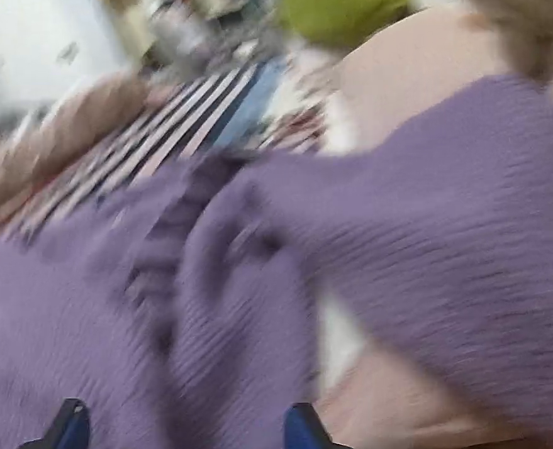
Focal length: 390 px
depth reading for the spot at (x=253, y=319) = 22.2 centimeters.
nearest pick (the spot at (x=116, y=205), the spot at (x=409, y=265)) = The spot at (x=409, y=265).
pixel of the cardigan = (x=475, y=261)
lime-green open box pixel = No lime-green open box in view.
